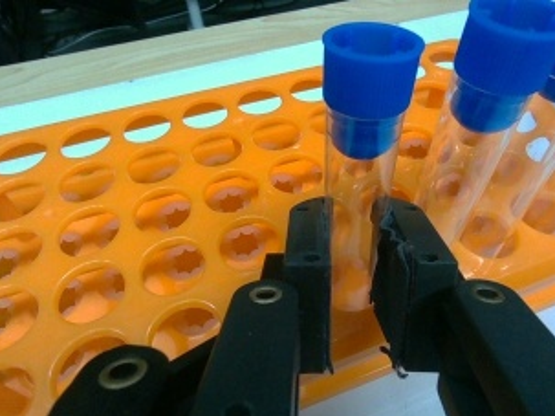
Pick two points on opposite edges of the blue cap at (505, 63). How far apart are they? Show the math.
True size ≈ 1.5 cm
Endpoints: (459, 51), (547, 75)
Apparent size = sqrt((547 - 459)^2 + (75 - 51)^2) = 91 px
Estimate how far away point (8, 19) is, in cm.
127.2
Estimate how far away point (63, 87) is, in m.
0.290
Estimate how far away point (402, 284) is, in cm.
7.5
